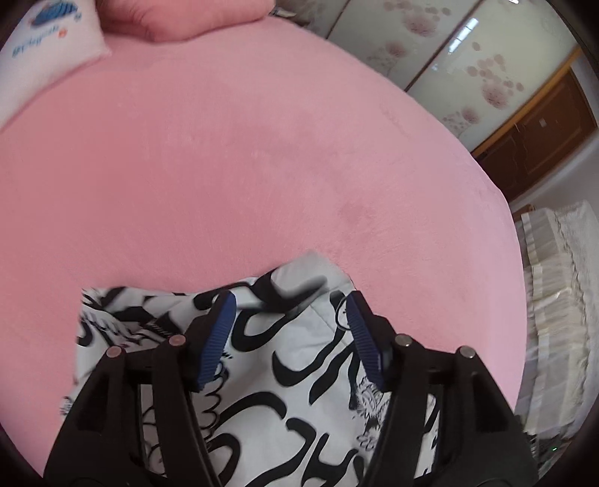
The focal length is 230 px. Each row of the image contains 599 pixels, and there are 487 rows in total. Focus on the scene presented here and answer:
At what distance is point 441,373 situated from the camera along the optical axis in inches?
2.48
